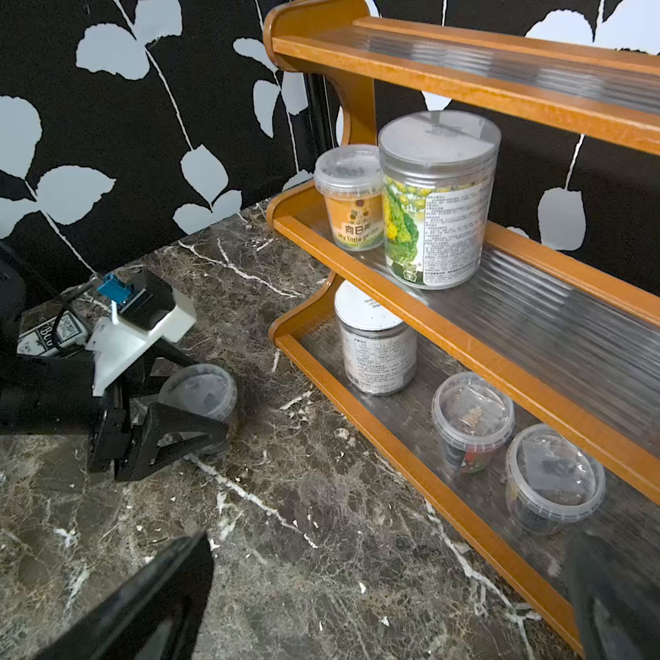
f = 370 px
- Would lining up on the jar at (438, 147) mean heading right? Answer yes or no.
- yes
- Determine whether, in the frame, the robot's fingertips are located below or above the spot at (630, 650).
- above
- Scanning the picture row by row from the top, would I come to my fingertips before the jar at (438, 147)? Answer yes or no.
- no
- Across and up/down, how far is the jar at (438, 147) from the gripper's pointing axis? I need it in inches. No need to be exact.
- right by 1in and up by 3in
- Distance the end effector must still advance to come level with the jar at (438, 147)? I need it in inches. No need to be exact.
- 8in
